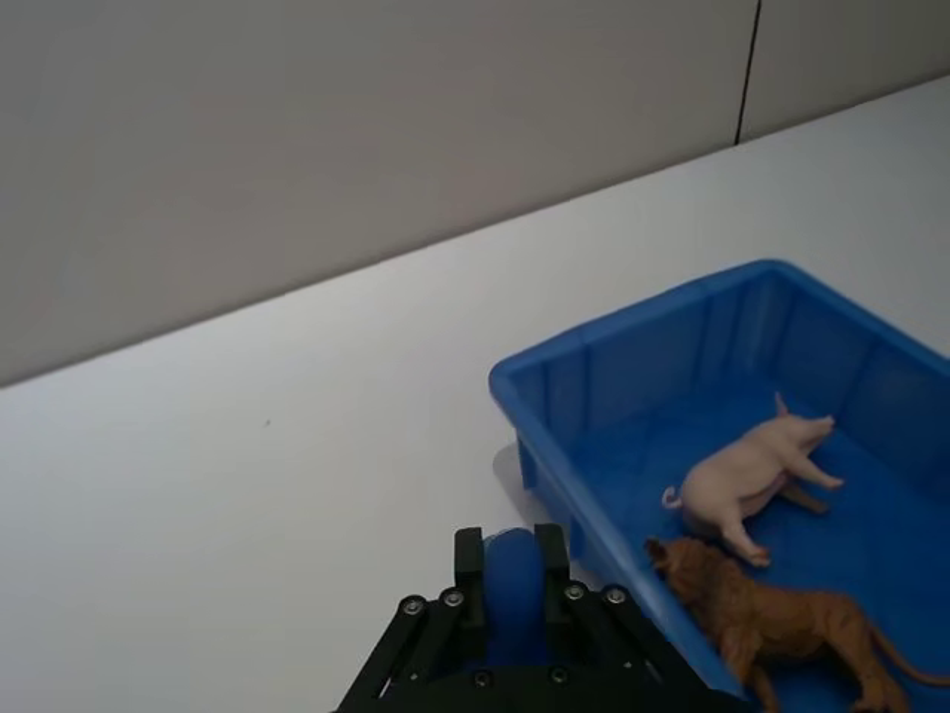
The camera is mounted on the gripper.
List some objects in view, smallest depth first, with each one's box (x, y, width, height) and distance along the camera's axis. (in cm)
- brown lion figurine: [646, 538, 304, 175]; 20.9 cm
- pink pig figurine: [662, 394, 181, 173]; 25.3 cm
- blue plastic tray: [490, 261, 460, 452]; 31.4 cm

